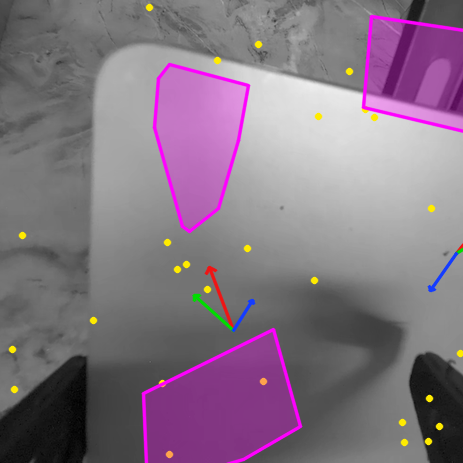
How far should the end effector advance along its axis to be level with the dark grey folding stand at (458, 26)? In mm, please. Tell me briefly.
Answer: Roughly 29 millimetres ahead of the tips.
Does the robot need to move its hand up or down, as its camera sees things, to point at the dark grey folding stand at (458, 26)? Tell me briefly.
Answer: Direction: up.
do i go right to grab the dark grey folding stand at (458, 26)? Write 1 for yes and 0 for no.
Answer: 1
